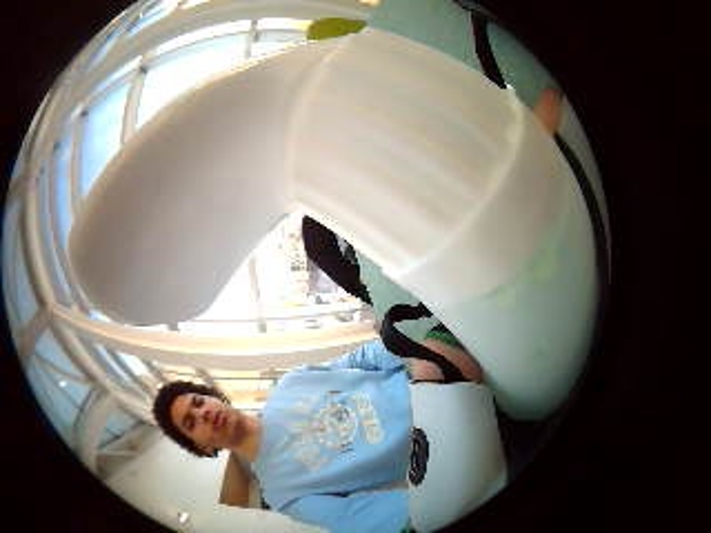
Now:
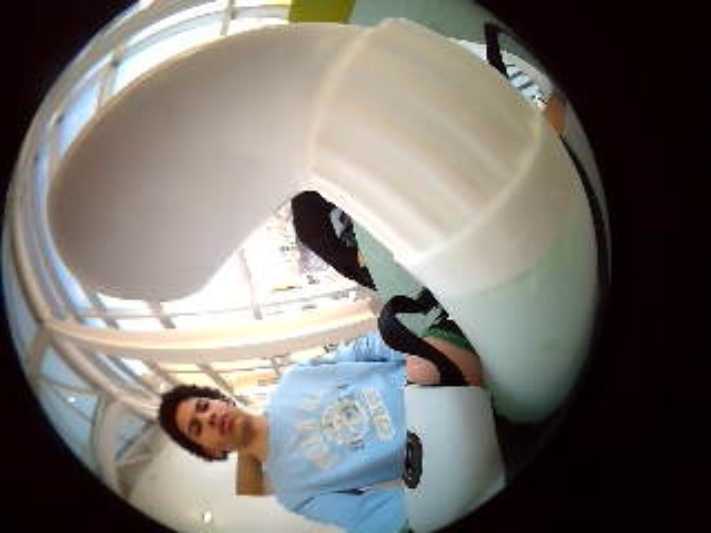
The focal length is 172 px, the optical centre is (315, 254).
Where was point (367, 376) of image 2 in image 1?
[360, 383]
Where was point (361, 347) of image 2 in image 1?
[356, 356]
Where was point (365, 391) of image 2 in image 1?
[356, 397]
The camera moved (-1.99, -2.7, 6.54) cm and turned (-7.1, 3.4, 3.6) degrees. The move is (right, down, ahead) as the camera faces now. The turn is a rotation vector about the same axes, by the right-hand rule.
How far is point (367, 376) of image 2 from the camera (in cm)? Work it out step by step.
Same point in image 1: (360, 383)
Lens distortion: too large to triangulate
Estimated depth: about 42.3 cm
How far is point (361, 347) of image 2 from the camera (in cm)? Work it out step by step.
Same point in image 1: (356, 356)
Lens distortion: too large to triangulate
Estimated depth: about 51.5 cm
